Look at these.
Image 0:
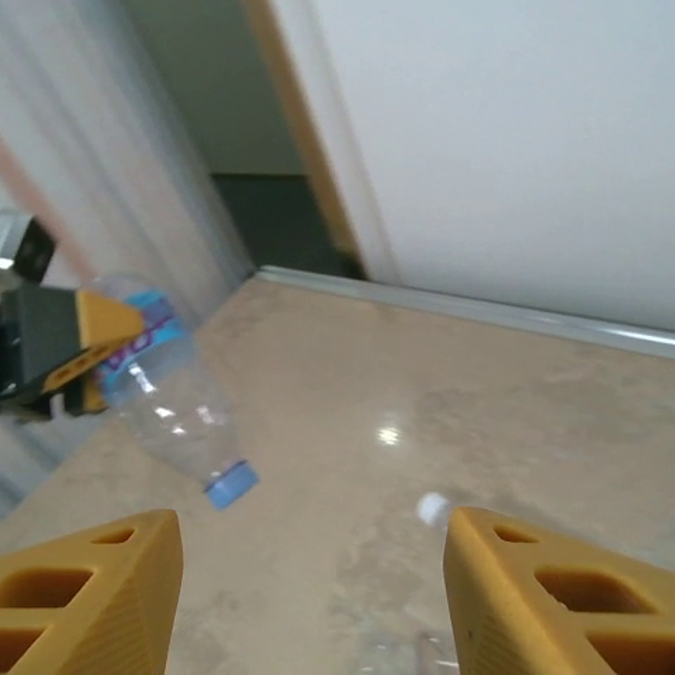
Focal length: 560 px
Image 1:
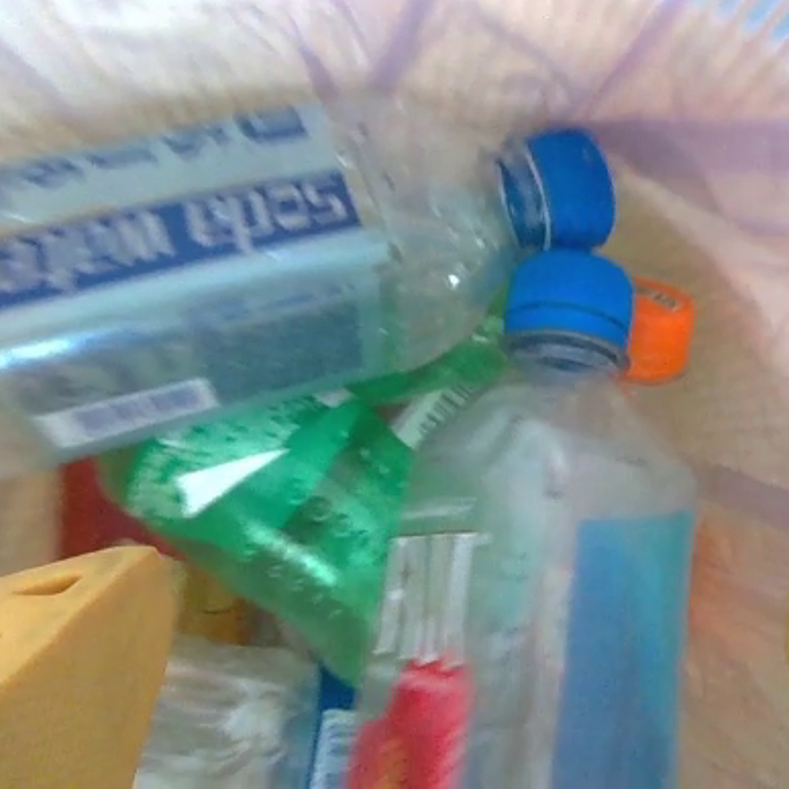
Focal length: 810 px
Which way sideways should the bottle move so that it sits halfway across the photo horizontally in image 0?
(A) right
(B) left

(A) right

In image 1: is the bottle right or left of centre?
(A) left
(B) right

(A) left

